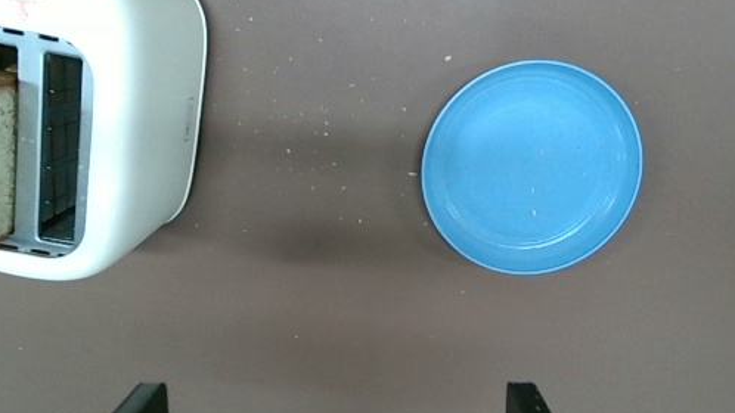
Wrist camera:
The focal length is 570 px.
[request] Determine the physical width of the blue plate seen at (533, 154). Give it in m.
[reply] 0.197 meters
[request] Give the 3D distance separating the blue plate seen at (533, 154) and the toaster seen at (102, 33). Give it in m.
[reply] 0.366 meters
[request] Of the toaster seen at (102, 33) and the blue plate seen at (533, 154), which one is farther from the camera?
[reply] the blue plate
